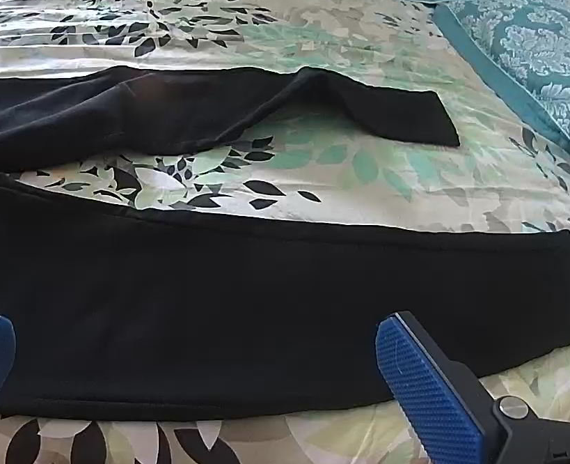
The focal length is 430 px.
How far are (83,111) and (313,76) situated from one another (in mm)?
287

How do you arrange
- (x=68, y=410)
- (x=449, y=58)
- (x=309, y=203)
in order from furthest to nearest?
(x=449, y=58) > (x=309, y=203) > (x=68, y=410)

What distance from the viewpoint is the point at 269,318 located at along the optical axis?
0.315 meters

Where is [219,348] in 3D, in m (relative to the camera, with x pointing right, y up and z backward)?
(-0.043, -0.082, -0.291)

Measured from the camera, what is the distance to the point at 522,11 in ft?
2.400

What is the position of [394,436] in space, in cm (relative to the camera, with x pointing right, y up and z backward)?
(8.3, -14.2, -27.2)

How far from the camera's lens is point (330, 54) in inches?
25.78

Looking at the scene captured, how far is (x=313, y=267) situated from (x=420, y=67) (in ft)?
1.615

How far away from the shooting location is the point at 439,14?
858mm

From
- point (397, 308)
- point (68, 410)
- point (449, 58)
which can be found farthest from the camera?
point (449, 58)

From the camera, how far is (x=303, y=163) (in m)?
0.456

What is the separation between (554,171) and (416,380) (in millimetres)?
580

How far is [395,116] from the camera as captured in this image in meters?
0.540

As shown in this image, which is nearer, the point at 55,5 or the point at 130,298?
the point at 130,298

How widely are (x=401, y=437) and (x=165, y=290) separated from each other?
0.674 feet

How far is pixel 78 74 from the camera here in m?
0.498

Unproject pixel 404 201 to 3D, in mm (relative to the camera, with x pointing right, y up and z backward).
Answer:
(125, 29, -437)

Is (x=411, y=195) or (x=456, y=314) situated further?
(x=411, y=195)

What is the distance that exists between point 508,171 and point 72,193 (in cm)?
51.8

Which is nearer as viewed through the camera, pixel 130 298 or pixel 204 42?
pixel 130 298

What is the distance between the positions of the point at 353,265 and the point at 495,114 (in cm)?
43.1

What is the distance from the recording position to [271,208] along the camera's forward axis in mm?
399

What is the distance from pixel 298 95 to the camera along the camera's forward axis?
519mm
